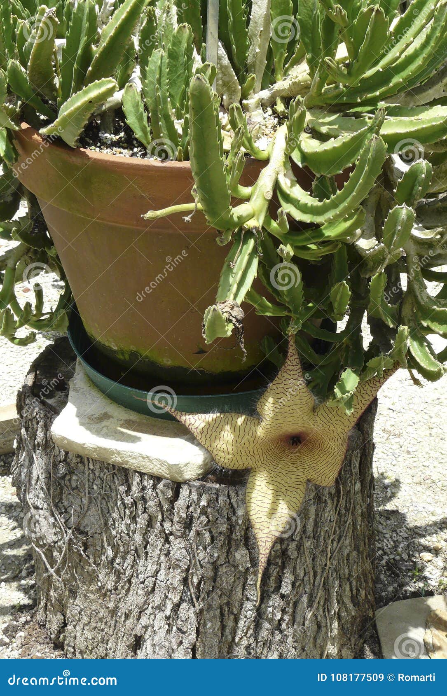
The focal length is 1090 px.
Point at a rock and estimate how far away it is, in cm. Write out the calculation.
Position in the image: (127, 435)
Edge pixels: (64, 409), (209, 470)
Apparent size = √((209 − 64)² + (470 − 409)²) = 157 px
Actual size ≈ 15.4 cm
Depth = focal length × actual size / apparent size = 1090 × 15.4 / 157 = 106.9 cm
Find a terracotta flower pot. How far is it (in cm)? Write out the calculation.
Position in the image: (139, 266)
Edge pixels: (26, 124), (226, 389)
Apparent size = √((226 − 26)² + (389 − 124)²) = 332 px
Actual size ≈ 30.8 cm
Depth = focal length × actual size / apparent size = 1090 × 30.8 / 332 = 101.1 cm
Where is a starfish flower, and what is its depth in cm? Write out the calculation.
Position in the image: (280, 447)
Edge pixels: (258, 603), (389, 370)
Apparent size = √((389 − 258)² + (603 − 370)²) = 267 px
Actual size ≈ 25.4 cm
Depth = focal length × actual size / apparent size = 1090 × 25.4 / 267 = 103.7 cm
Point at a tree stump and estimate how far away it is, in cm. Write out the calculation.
Position in the image: (186, 550)
Edge pixels: (24, 505), (373, 603)
Apparent size = √((373 − 24)² + (603 − 505)²) = 362 px
Actual size ≈ 37.1 cm
Depth = focal length × actual size / apparent size = 1090 × 37.1 / 362 = 111.7 cm
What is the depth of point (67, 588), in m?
1.191
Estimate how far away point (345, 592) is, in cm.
118.0
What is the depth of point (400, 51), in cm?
95.2
